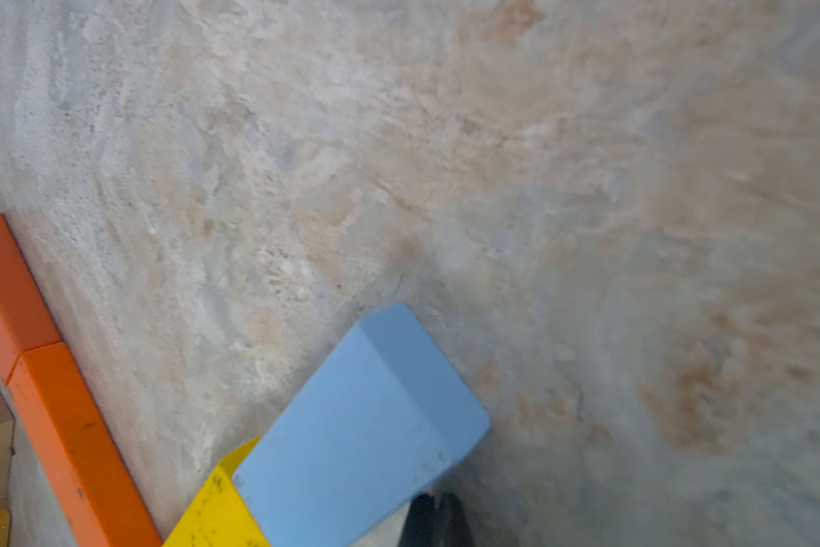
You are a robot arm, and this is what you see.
| the light blue block near (385, 420) or the darker orange block near (118, 539) in front | light blue block |
| the light blue block near (385, 420) width (mm) | 28 |
